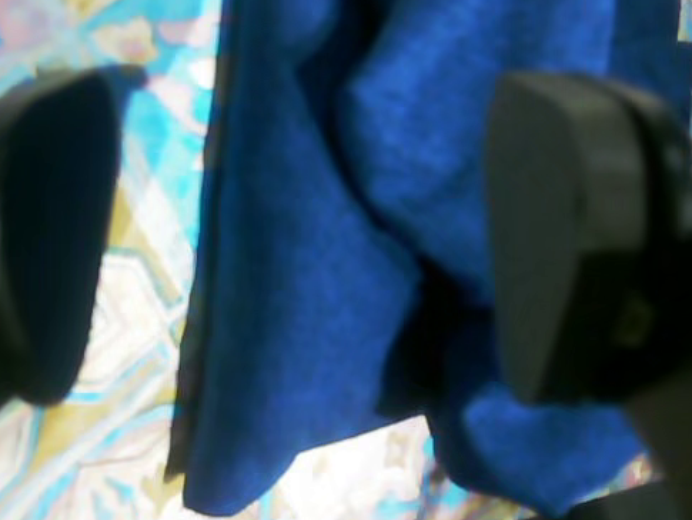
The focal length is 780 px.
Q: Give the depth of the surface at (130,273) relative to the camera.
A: about 18.9 centimeters
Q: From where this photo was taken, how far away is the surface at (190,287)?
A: about 20.2 centimeters
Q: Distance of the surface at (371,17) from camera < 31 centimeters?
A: yes
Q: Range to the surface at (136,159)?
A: about 18.0 centimeters
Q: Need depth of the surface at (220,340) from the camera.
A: about 20.4 centimeters
